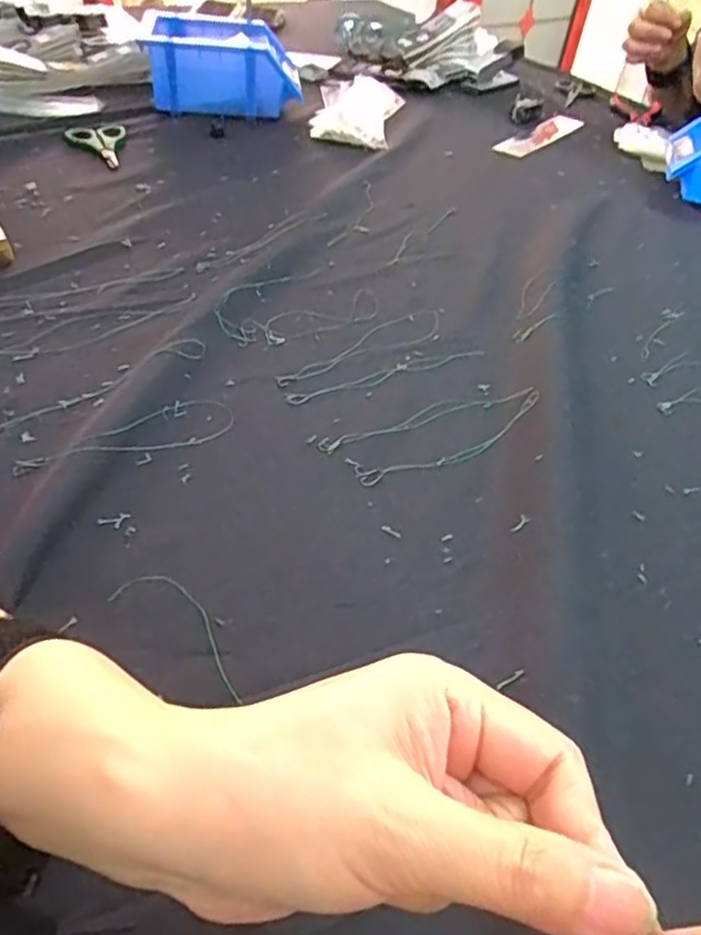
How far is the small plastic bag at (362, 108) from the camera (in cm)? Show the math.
Endpoints: (312, 117), (386, 148)
Real span ≈ 9.9 cm
Apparent span = √((386 - 312)² + (148 - 117)²) = 80 px
Focal length ≈ 670 px
Depth = focal length × real span / apparent span = 670 × 9.9 / 80 = 82.9 cm
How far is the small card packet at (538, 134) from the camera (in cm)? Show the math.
Endpoints: (503, 154), (575, 118)
Real span ≈ 10.6 cm
Apparent span = √((575 - 503)² + (154 - 118)²) = 80 px
Depth = focal length × real span / apparent span = 670 × 10.6 / 80 = 88.8 cm
